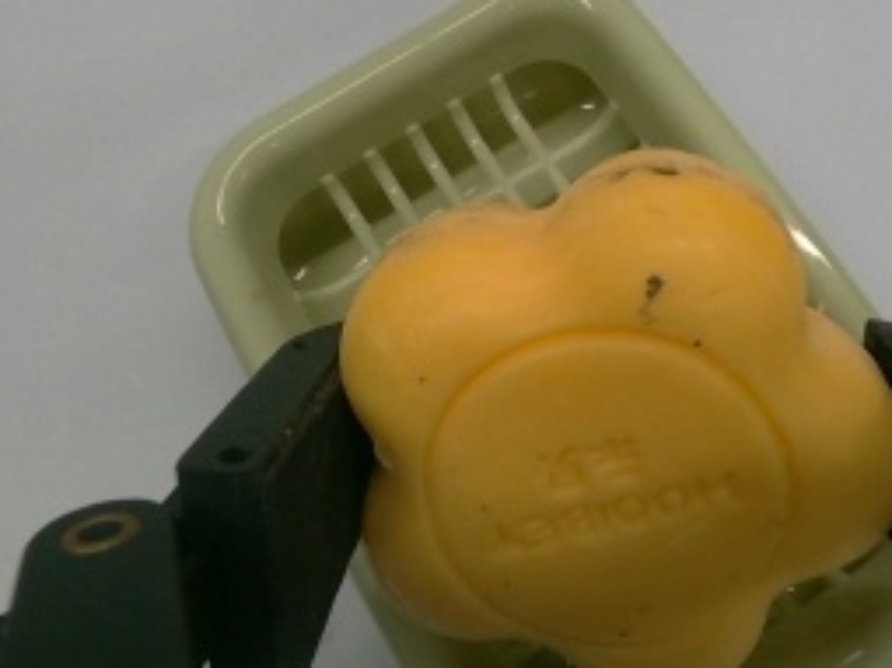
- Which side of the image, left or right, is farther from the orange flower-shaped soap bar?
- left
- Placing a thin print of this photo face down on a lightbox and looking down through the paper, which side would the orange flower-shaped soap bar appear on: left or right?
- left
